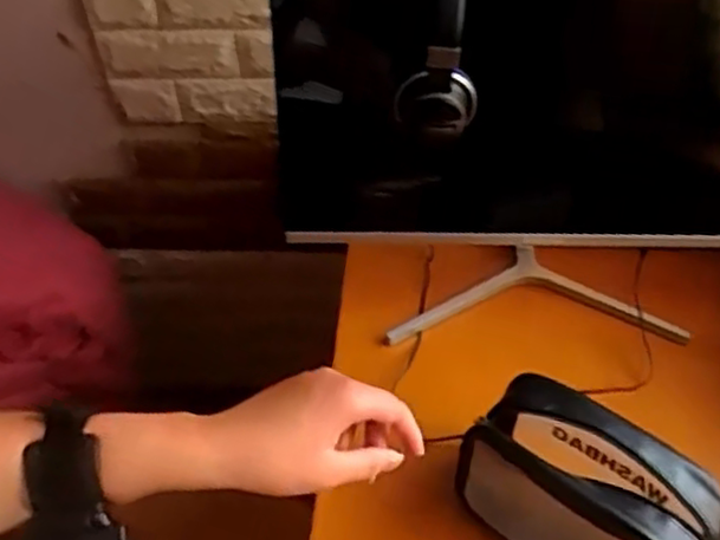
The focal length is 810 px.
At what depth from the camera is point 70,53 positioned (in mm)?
1135

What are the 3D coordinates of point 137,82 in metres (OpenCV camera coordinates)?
(-0.311, -0.265, 1.149)

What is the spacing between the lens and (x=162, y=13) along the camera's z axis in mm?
1067

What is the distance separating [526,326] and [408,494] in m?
0.264

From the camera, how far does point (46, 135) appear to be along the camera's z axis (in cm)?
122.4

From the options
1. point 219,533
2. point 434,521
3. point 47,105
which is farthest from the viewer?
point 47,105

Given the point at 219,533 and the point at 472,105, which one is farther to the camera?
the point at 219,533

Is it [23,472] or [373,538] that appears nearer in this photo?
[23,472]

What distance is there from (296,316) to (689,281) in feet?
2.236

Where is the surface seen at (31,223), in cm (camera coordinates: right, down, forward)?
(-45.5, -6.5, 115.2)

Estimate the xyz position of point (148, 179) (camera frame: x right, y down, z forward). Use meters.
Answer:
(-0.325, -0.141, 1.265)

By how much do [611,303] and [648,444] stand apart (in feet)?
0.937

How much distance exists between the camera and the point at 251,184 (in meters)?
1.253

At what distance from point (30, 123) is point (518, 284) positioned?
76.1 centimetres

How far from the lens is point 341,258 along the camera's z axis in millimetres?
1323

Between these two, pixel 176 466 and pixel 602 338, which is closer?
pixel 176 466

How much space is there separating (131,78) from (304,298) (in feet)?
1.432

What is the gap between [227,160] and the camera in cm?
122.8

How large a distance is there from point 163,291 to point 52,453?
3.090ft

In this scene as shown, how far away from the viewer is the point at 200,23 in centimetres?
108.4

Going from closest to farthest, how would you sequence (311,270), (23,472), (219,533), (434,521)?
(23,472)
(434,521)
(219,533)
(311,270)

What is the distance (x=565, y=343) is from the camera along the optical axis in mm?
866

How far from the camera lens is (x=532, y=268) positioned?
930 millimetres
